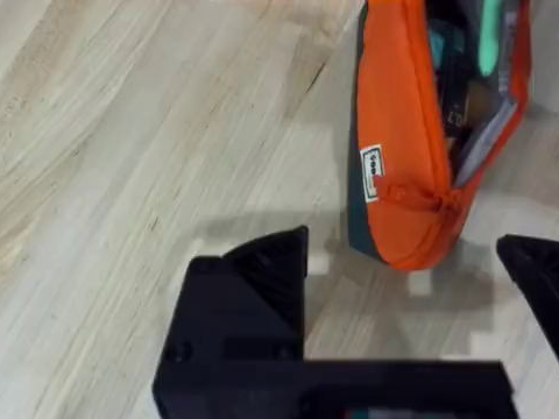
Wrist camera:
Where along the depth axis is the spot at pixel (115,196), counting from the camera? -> 0.347 meters, roughly.
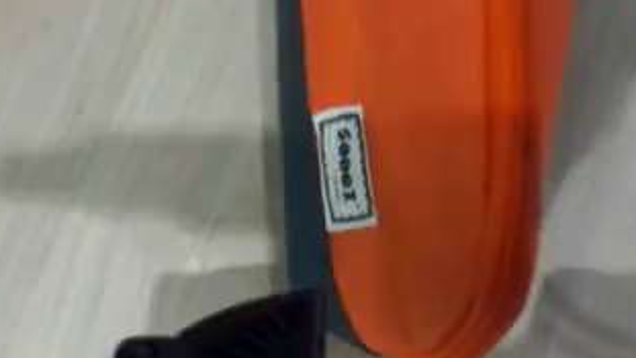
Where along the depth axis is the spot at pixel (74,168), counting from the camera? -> 0.269 meters, roughly.
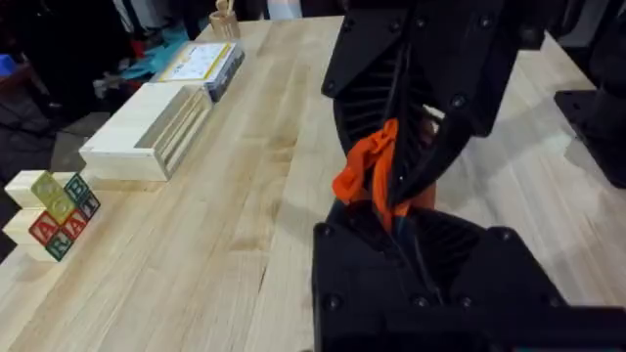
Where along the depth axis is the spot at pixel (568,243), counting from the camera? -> 0.359 meters, roughly.
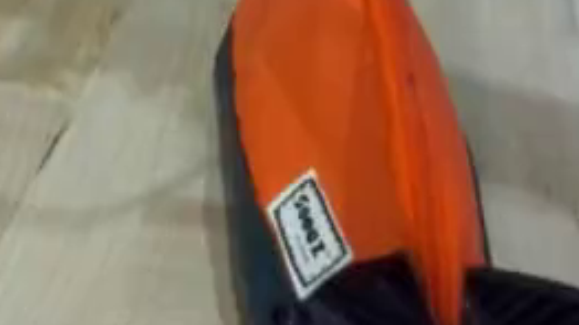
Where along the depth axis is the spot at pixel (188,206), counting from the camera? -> 0.304 meters, roughly.
